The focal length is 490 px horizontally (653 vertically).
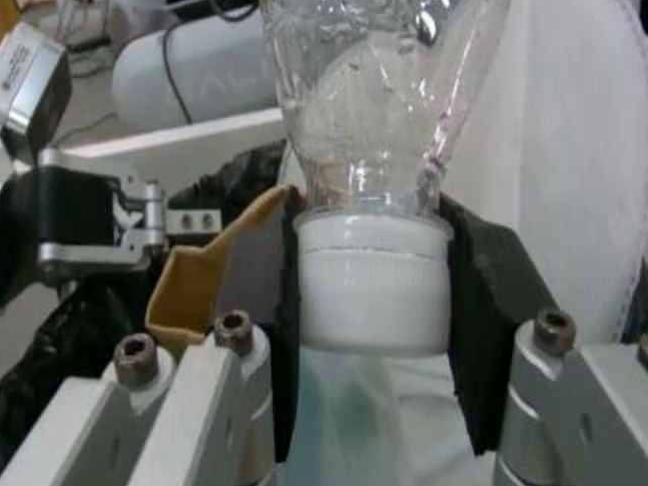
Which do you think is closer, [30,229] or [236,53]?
[30,229]

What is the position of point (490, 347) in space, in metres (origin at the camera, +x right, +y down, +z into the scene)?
(0.031, 0.015, 0.090)

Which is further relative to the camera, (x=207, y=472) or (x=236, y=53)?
(x=236, y=53)

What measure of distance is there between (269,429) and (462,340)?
0.045 m

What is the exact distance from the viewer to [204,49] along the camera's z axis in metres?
0.778

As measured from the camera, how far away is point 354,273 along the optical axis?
0.342 ft

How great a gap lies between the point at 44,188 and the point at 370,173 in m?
0.137

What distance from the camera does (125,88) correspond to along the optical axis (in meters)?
0.781

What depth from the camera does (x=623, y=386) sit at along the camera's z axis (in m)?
0.067

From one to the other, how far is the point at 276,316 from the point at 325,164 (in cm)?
3.5

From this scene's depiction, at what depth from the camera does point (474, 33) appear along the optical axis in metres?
0.109

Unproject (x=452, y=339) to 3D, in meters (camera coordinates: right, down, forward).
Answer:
(0.029, 0.016, 0.111)

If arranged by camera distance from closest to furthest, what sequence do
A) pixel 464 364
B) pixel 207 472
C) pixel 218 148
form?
pixel 207 472 < pixel 464 364 < pixel 218 148

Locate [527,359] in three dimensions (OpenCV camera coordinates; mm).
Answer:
(34, 15, 82)

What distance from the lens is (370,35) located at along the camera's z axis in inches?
4.17

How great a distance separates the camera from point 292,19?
0.108 m

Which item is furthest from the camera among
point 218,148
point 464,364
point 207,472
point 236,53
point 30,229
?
point 236,53

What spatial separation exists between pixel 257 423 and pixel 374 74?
6.1 centimetres

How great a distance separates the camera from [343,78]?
0.107 meters

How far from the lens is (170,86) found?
776 millimetres

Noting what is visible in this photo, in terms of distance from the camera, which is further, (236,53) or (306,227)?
(236,53)

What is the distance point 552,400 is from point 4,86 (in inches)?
9.03

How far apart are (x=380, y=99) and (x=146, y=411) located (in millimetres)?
67
